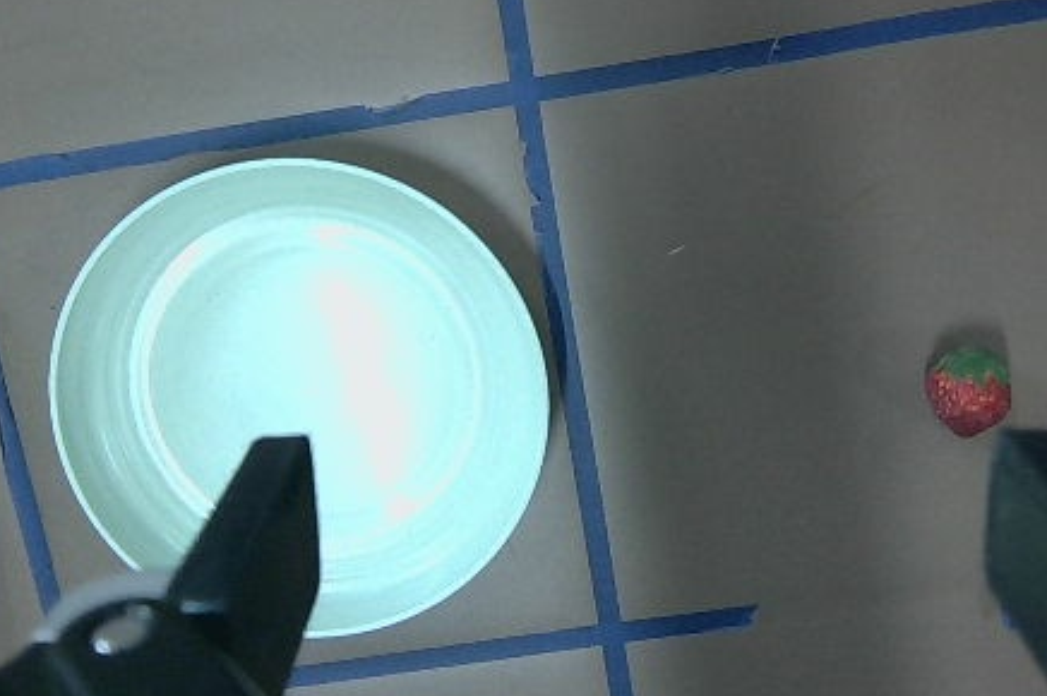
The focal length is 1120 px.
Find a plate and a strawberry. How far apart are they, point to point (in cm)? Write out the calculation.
Plate: pixel (270, 298), depth: about 45.6 cm
Strawberry: pixel (964, 382), depth: about 43.7 cm
Difference across the image: about 27.7 cm
Depth difference = 45.6 - 43.7 = 1.9 cm
Straight-line distance = sqrt(difference across the image^2 + depth difference^2) = sqrt(27.7^2 + 1.9^2) = 27.8 cm
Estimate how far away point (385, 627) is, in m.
0.487
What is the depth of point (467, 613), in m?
0.486
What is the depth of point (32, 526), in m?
0.482
